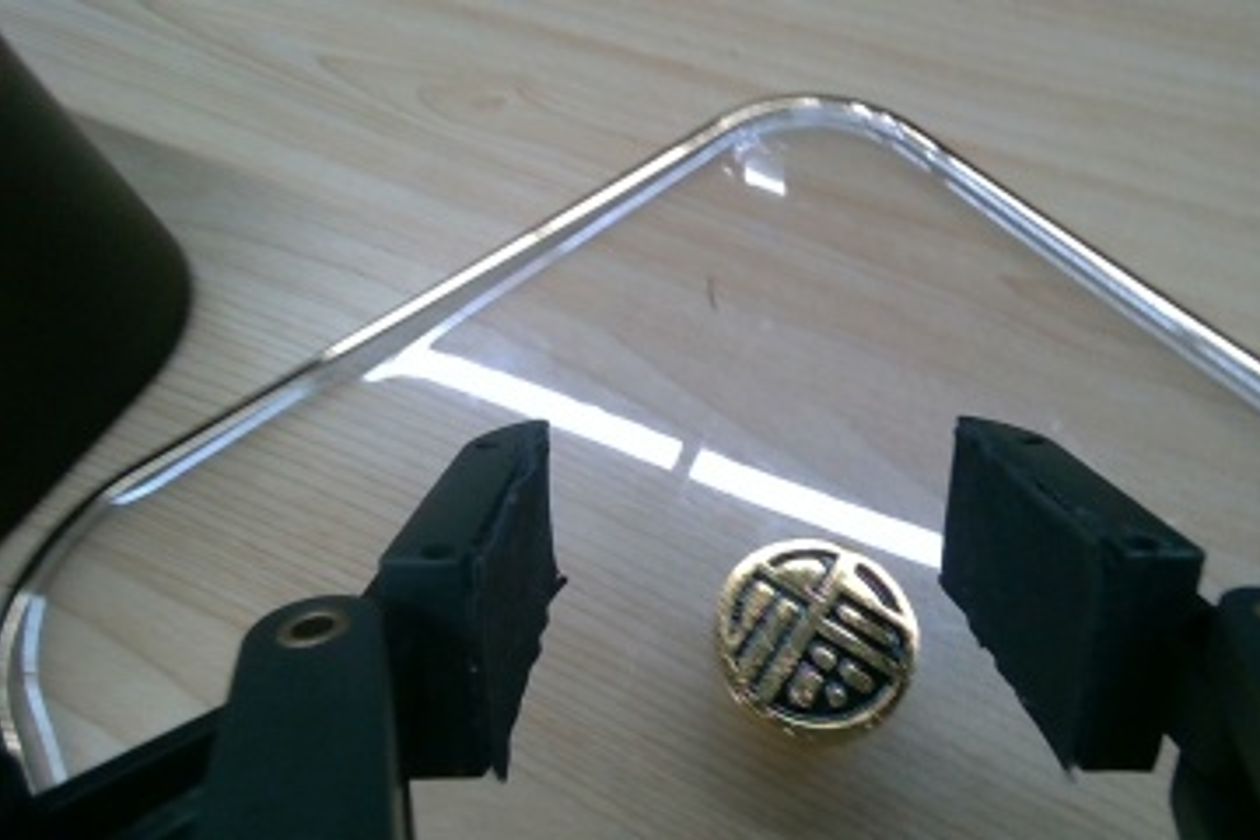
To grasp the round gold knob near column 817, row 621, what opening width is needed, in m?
Approximately 0.032 meters
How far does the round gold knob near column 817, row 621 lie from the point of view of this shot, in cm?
Approximately 12.5 centimeters
